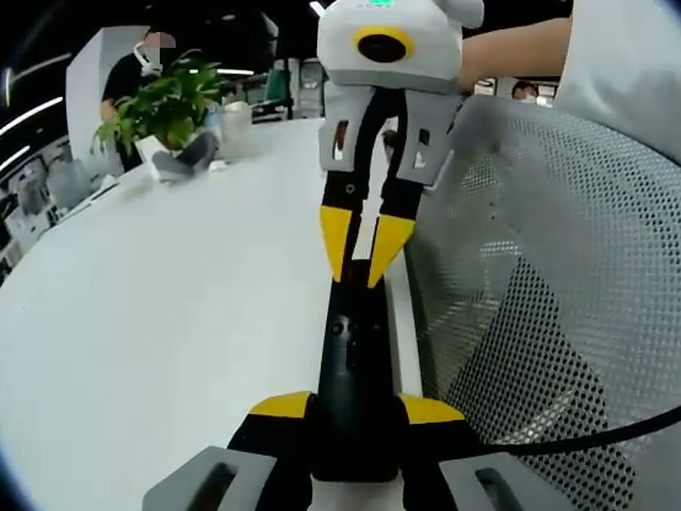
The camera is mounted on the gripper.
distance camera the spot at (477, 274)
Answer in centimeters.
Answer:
17.5cm, roughly.
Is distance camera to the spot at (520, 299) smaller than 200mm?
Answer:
Yes.
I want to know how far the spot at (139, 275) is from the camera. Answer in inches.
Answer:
The spot at (139, 275) sits about 8.8in away.
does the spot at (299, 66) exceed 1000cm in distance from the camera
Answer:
No.
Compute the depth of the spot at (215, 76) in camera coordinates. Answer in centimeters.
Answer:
The depth is 48.5cm.
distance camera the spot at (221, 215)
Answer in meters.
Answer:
Roughly 0.321m.
